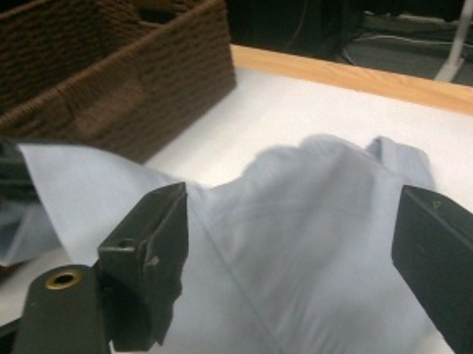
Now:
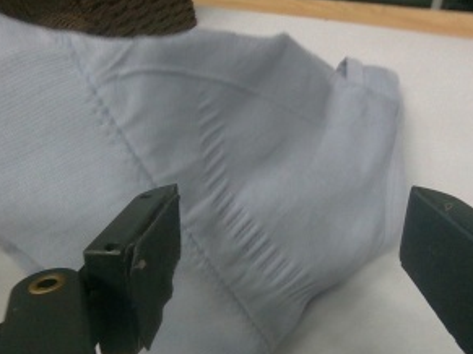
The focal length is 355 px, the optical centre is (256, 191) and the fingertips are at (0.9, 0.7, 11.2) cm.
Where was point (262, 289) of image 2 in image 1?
out of view
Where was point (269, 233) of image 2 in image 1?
[322, 317]
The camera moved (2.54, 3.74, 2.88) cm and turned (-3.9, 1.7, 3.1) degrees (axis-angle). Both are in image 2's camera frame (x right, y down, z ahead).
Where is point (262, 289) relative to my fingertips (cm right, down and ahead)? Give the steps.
Same point in image 1: out of view, so can't triangulate
Estimated depth ≈ 17.4 cm
Right of the camera = (x - centre x) · depth / focal length = (262 - 256) · 17.4 / 355 = 0.3 cm
Down from the camera = (y - centre y) · depth / focal length = (289 - 191) · 17.4 / 355 = 4.8 cm
Offset = (right, down, depth) - fingertips = (0.3, 4.8, 17.4) - (0.9, 0.7, 11.2) = (-0.6, 4.1, 6.2) cm
Between the fingers? no
